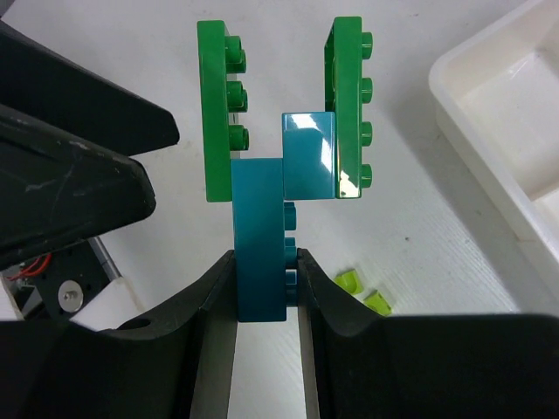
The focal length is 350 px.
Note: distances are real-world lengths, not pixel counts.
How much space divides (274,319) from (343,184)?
0.057 metres

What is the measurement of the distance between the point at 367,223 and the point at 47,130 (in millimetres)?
213

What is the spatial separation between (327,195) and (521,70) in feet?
0.616

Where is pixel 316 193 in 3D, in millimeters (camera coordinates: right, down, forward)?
(13, -7, 125)

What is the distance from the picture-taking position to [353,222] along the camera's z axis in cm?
25.1

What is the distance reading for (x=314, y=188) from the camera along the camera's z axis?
0.410 feet

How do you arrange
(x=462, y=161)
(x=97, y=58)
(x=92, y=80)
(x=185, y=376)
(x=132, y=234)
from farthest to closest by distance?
(x=97, y=58)
(x=132, y=234)
(x=462, y=161)
(x=92, y=80)
(x=185, y=376)

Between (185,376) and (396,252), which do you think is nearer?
(185,376)

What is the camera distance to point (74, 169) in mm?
69

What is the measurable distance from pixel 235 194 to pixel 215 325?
52 millimetres

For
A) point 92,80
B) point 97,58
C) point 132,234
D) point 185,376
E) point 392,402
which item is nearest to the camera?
point 392,402

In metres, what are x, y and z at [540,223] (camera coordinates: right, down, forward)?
(0.124, 0.005, 0.163)

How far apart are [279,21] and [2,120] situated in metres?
0.262

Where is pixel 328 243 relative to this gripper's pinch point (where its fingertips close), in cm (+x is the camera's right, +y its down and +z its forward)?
(4.0, 0.4, 10.7)

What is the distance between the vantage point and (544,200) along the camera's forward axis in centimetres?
21.0

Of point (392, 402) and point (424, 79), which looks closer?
point (392, 402)

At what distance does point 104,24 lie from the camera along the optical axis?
338 millimetres

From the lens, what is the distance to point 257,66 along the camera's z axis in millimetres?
282

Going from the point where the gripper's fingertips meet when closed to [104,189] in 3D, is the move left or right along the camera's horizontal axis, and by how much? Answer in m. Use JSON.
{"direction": "left", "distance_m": 0.032}

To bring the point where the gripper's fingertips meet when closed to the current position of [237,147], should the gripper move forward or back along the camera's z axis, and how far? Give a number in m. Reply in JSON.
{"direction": "back", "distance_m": 0.023}

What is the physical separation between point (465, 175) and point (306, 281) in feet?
0.581

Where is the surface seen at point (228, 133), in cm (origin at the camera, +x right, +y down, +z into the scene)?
(-1.9, -2.8, 12.2)

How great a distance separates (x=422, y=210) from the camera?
0.237 metres

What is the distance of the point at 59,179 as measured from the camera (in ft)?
0.224

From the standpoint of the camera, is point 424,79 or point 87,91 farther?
point 424,79

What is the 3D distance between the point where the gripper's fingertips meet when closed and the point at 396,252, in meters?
0.126

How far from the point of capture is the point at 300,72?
0.271 m
